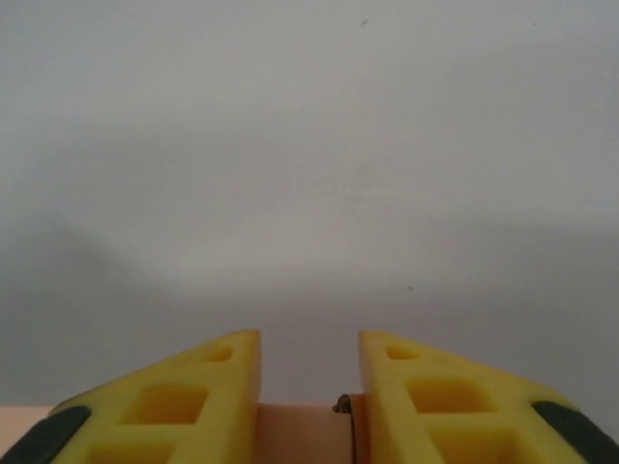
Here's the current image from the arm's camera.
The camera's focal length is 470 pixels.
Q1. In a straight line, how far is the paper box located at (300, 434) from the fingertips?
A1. Estimated at 1.5 centimeters.

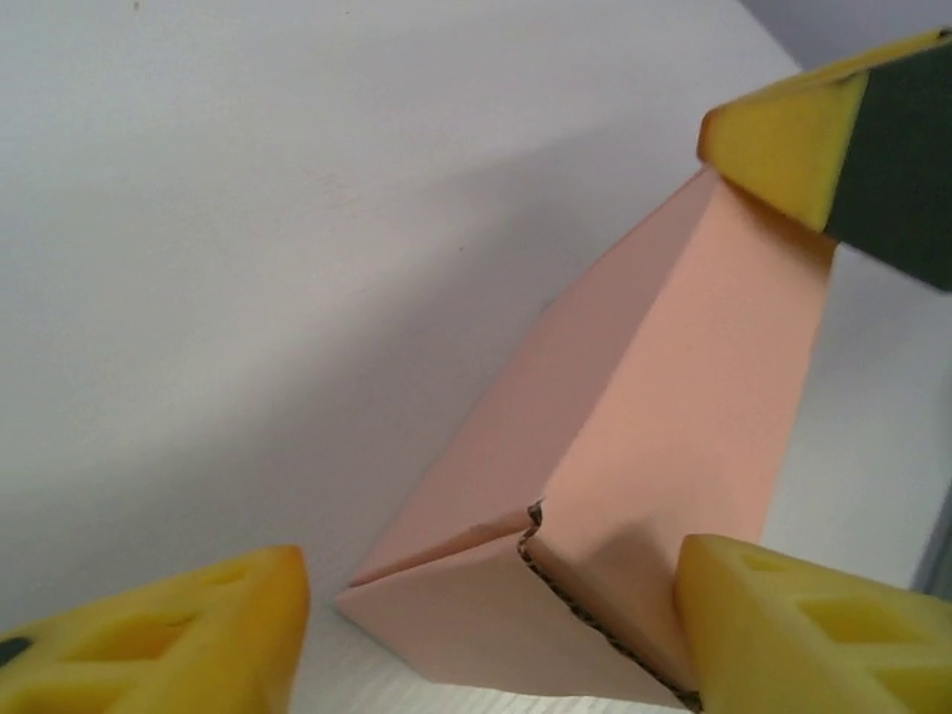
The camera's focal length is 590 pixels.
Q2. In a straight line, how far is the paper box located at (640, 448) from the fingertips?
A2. Estimated at 3.4 centimeters.

